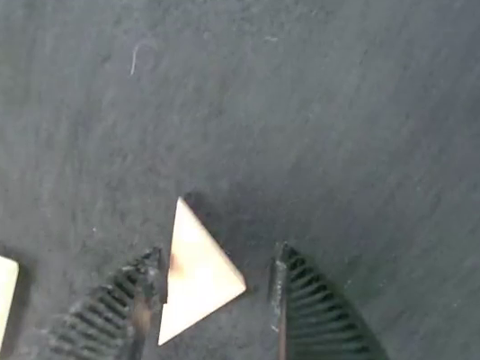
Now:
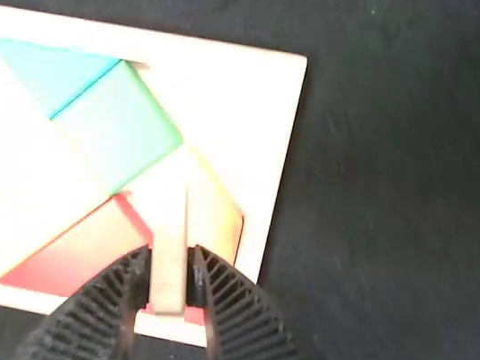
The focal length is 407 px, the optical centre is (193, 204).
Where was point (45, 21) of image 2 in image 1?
out of view
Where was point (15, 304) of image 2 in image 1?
out of view
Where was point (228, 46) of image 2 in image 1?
out of view
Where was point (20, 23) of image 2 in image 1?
out of view
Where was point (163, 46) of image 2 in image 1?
out of view
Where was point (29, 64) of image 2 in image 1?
out of view
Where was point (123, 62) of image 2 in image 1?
out of view
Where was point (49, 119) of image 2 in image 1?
out of view
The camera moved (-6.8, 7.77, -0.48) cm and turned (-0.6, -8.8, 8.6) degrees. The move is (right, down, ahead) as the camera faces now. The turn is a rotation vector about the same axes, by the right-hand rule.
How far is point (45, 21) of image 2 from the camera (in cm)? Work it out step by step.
In image 1: out of view, so can't triangulate
Estimated depth ≈ 14.8 cm
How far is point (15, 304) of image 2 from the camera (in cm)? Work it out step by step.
In image 1: out of view, so can't triangulate
Estimated depth ≈ 18.6 cm
